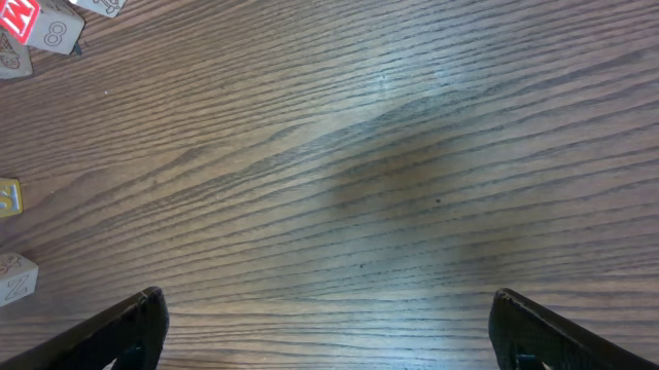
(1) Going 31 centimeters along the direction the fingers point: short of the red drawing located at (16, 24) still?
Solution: No.
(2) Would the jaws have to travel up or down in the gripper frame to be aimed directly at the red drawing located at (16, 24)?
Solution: Up.
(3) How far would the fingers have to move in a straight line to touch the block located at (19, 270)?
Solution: Approx. 32.4 centimeters.
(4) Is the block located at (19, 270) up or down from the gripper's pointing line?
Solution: Down.
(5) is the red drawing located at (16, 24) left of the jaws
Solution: Yes.
